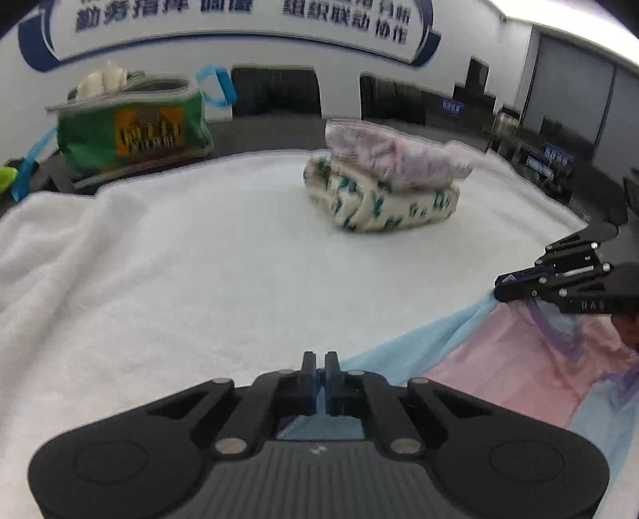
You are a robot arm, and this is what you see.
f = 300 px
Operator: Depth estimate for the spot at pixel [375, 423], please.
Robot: ~6.9 centimeters
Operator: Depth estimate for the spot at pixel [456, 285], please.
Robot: ~27.4 centimeters
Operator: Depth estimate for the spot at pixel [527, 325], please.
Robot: ~23.2 centimeters
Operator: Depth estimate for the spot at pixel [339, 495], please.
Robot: ~4.3 centimeters
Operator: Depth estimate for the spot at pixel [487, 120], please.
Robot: ~201.6 centimeters
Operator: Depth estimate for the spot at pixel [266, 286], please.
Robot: ~23.6 centimeters
